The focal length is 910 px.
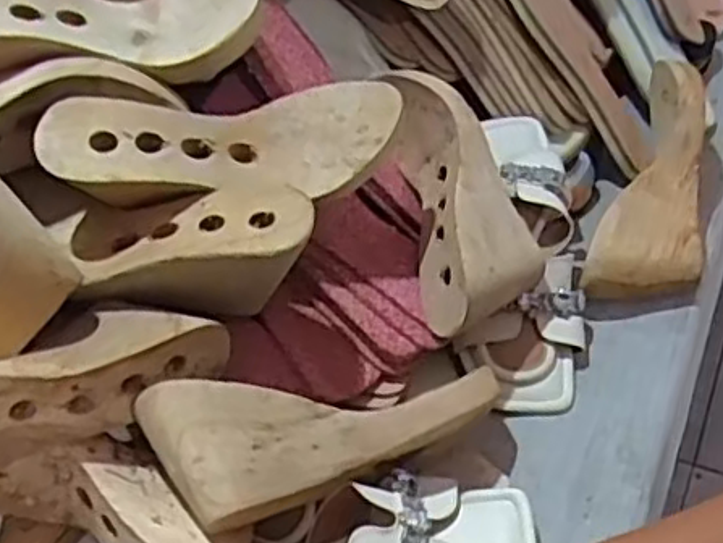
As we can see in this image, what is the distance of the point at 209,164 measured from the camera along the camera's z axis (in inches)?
23.21

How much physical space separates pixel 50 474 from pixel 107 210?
0.173 meters

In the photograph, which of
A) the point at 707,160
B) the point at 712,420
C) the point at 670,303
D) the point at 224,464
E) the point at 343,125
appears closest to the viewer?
the point at 224,464

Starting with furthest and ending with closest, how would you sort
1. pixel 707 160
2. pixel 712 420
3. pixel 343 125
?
pixel 712 420, pixel 707 160, pixel 343 125

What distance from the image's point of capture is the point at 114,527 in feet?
1.796

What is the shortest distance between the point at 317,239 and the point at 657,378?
26.2 centimetres

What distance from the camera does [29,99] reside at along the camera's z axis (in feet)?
1.868

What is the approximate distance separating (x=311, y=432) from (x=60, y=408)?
14.7 cm

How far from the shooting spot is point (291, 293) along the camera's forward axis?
2.109 feet

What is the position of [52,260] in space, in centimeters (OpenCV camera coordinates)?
(-18.0, -0.6, 53.7)

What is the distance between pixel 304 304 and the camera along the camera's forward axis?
2.112 ft

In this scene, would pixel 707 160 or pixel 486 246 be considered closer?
pixel 486 246

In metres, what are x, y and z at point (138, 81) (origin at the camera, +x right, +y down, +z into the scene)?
(-0.143, -0.122, 0.590)

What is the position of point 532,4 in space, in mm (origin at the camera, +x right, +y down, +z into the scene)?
(141, -220, 744)

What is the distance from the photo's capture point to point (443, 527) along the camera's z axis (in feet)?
1.823

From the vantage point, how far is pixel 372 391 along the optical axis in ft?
2.074

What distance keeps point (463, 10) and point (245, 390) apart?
36.6cm

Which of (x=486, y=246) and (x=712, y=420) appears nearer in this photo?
(x=486, y=246)

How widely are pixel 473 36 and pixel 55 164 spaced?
35.5 cm

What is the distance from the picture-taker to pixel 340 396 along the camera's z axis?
0.621 metres

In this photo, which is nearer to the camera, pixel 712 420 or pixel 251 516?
pixel 251 516

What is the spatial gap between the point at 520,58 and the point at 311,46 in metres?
0.177

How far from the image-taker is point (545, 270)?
654 mm
